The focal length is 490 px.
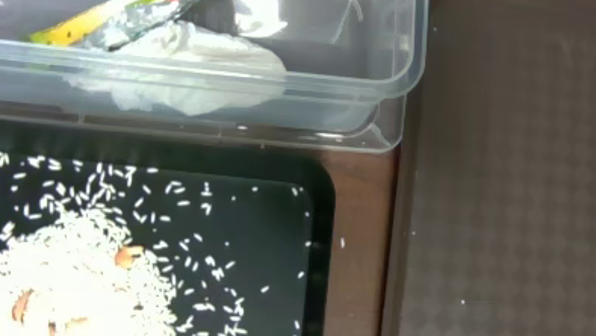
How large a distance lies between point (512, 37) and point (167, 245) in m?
0.285

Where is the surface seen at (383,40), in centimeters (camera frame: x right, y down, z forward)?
(5.2, -7.7, 29.9)

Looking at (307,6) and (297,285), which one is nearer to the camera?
(297,285)

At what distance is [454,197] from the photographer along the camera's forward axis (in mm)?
326

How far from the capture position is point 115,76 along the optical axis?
247 mm

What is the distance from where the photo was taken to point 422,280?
312 millimetres

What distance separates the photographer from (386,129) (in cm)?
33.3

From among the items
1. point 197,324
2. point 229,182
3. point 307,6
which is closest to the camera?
point 197,324

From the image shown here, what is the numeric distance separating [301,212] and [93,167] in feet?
0.428

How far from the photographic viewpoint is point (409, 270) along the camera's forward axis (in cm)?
31.4

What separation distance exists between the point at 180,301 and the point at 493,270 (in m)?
0.203

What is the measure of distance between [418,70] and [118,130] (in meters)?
0.188

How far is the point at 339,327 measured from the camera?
0.998 feet

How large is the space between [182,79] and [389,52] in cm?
10.6

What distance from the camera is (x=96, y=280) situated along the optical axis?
0.307 metres

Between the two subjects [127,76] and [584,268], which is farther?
[584,268]

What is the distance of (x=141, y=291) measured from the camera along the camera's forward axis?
306 mm

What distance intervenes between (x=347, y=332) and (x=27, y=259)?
19.4 centimetres

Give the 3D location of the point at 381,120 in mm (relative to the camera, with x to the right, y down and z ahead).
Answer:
(58, -32, 334)

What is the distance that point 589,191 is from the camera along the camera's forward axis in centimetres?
33.1

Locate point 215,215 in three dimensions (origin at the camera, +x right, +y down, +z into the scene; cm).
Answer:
(-5.1, 3.0, 31.9)

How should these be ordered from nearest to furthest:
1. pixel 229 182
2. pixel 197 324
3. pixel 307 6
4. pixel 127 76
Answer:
pixel 127 76, pixel 197 324, pixel 229 182, pixel 307 6
